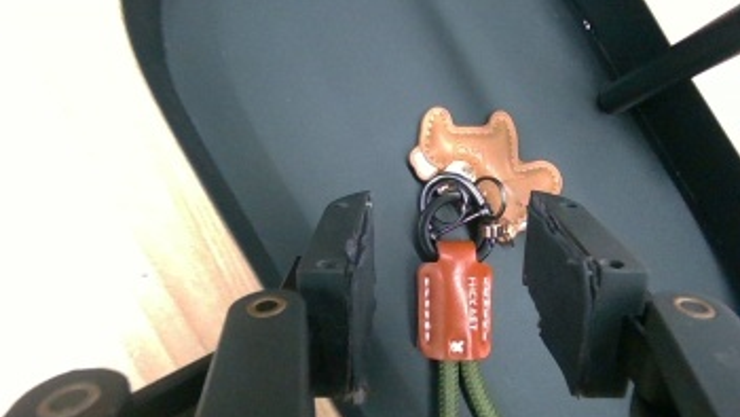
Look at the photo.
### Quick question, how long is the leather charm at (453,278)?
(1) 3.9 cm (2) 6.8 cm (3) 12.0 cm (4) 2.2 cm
(1)

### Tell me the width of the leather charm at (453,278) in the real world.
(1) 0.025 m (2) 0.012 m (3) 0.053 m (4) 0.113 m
(1)

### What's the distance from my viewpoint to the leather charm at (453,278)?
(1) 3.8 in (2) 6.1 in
(2)

